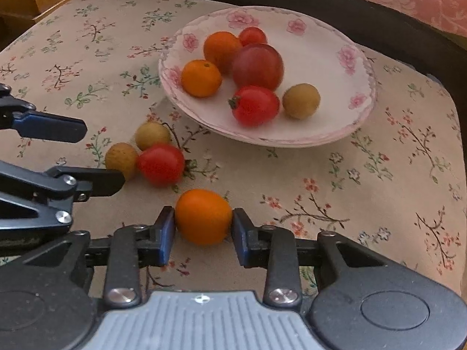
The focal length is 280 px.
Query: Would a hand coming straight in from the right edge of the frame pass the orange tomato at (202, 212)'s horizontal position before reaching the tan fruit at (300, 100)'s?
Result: no
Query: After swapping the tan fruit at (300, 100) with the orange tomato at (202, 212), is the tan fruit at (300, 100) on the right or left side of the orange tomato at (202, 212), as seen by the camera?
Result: left
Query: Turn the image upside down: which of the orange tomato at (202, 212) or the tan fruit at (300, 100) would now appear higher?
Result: the orange tomato
